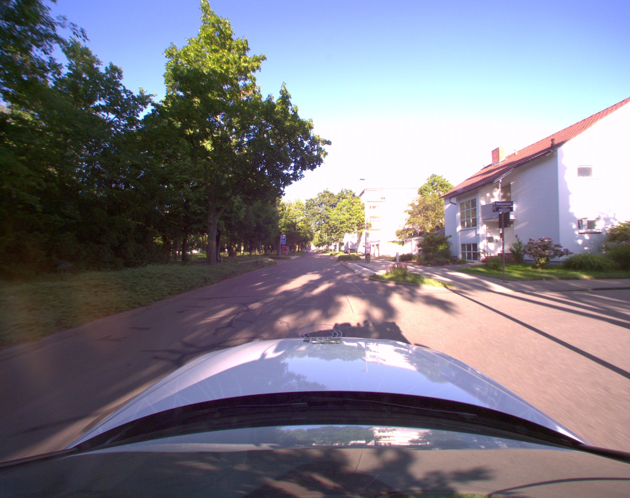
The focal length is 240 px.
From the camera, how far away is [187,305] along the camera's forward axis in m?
6.82

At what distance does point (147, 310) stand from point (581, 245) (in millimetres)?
20117

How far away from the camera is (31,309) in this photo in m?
4.80

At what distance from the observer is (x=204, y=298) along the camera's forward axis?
7847mm

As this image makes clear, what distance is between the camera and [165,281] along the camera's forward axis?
798 cm

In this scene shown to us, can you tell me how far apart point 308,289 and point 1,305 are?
7.29 metres

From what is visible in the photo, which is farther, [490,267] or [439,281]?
[490,267]

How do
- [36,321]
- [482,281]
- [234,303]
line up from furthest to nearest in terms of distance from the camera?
[482,281], [234,303], [36,321]

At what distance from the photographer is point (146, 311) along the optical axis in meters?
6.45

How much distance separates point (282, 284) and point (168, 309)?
4.54m

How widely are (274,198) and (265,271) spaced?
5.31m

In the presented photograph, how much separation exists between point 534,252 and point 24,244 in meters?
22.5

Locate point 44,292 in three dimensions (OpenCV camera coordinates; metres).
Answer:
(-6.36, 1.02, 5.45)

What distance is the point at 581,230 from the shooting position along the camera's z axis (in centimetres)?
1289

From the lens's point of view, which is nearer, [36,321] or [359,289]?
[36,321]

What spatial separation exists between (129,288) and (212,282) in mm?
4216

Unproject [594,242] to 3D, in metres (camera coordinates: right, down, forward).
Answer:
(14.96, -0.28, 12.82)

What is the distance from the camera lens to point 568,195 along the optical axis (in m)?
12.8

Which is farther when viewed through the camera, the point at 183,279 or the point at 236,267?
the point at 236,267

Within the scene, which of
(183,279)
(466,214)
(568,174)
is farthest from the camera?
(466,214)

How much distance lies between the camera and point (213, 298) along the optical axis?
7.65 metres

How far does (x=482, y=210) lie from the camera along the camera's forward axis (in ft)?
55.5

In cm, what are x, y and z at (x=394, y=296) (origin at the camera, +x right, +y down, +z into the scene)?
(239, 153, 749)
